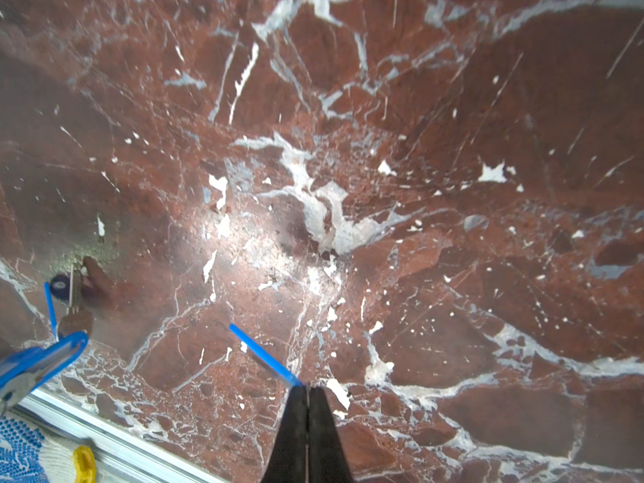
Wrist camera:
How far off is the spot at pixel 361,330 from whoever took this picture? 6.8 inches.
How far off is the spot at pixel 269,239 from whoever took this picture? 6.2 inches.
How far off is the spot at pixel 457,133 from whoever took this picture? 5.1 inches.
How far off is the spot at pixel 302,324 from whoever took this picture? 6.9 inches.
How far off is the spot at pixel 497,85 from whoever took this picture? 4.8 inches.
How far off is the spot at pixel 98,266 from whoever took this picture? 6.9 inches.
